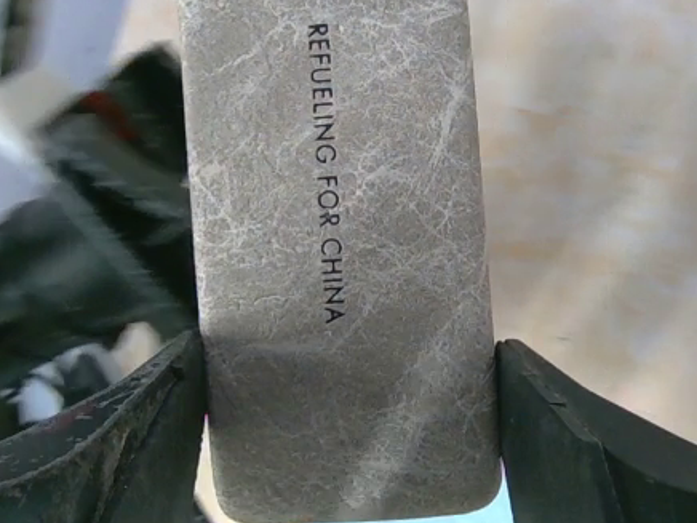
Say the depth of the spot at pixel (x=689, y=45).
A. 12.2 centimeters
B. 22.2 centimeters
B
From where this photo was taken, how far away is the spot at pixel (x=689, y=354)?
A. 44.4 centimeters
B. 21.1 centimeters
B
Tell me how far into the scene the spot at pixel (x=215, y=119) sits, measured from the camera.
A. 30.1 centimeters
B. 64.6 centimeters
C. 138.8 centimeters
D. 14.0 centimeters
D
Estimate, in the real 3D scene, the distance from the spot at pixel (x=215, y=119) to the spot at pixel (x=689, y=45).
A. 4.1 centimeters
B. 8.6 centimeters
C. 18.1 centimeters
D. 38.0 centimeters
C
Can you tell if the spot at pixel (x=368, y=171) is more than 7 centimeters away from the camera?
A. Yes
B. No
A
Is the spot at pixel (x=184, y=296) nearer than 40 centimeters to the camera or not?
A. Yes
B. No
A
